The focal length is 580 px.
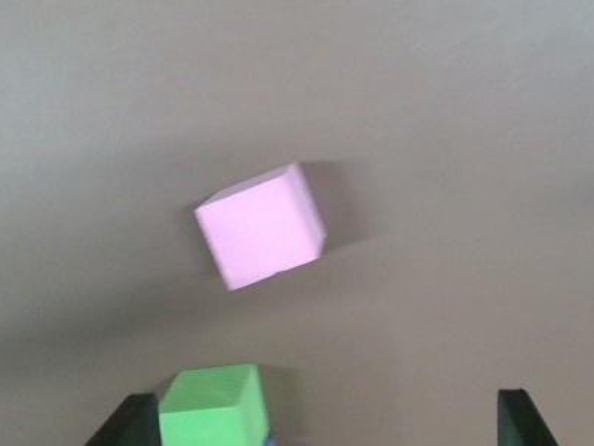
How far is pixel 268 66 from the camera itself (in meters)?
0.411

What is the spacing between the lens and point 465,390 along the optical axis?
1.494ft

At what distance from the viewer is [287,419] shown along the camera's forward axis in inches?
18.95

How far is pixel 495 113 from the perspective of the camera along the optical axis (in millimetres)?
398

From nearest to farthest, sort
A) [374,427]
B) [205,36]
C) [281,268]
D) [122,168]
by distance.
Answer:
[281,268]
[205,36]
[122,168]
[374,427]

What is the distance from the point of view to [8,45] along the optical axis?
1.414 feet

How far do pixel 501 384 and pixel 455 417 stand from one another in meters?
0.046

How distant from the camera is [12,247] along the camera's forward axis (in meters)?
0.470

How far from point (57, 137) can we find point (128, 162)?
0.180ft

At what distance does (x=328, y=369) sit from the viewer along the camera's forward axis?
0.465 metres

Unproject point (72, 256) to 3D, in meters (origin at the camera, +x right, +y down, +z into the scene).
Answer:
(-0.170, 0.025, 0.466)

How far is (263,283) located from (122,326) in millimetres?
118

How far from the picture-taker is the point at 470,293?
43.5 centimetres

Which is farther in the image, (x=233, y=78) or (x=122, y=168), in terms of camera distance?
(x=122, y=168)

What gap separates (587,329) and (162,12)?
39.7 centimetres

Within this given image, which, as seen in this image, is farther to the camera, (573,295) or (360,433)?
(360,433)

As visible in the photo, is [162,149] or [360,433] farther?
[360,433]

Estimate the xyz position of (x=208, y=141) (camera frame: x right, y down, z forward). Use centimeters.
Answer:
(-6.4, -6.0, 43.0)

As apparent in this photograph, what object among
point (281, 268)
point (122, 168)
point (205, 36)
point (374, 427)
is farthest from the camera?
point (374, 427)

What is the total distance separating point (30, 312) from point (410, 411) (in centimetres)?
31.1

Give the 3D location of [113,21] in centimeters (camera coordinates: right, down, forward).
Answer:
(-12.9, -14.3, 41.7)

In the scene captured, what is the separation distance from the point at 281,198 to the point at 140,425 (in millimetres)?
237

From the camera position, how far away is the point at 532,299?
0.429 metres
